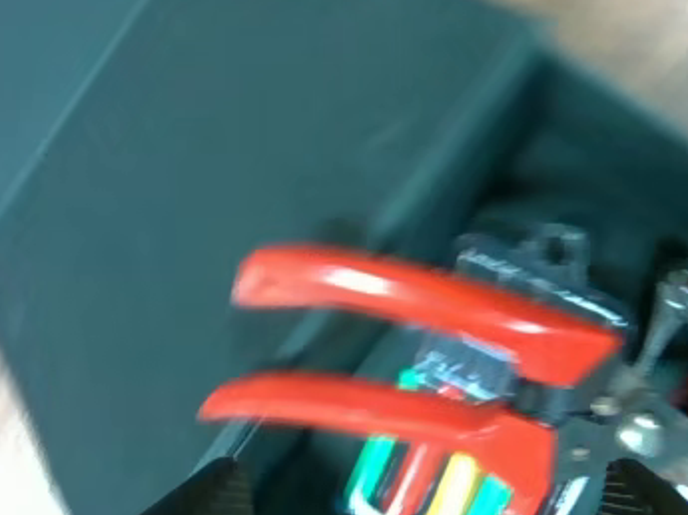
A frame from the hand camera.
how far forward along the approach axis is the pliers at (587, 416) relative to the finger tips
A: 11 centimeters
B: 32 centimeters
C: 19 centimeters
D: 6 centimeters
D
For the next grasp on the pliers at (587, 416), shift left or shift right?
A: left
B: right
B
